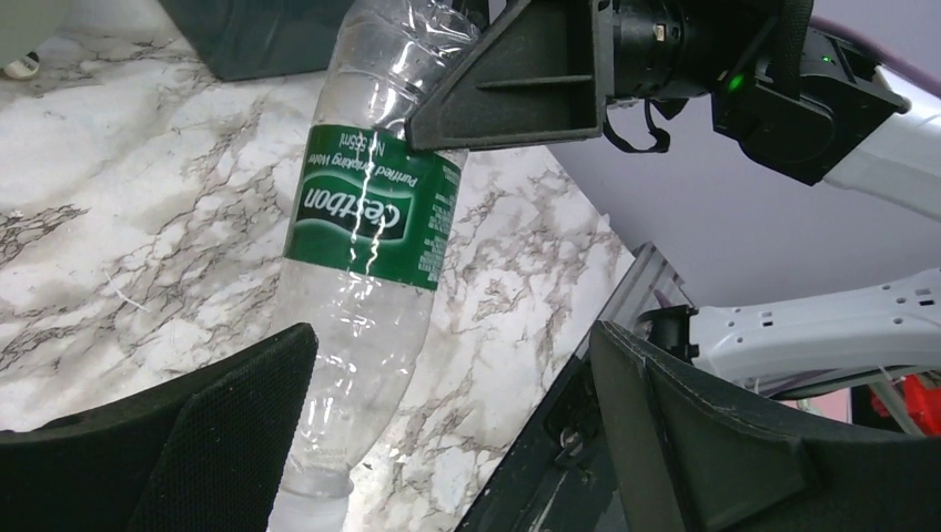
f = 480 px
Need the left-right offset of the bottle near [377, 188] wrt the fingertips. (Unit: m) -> Something like 0.029 m left.
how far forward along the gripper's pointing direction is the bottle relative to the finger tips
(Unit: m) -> About 0.061 m, forward only.
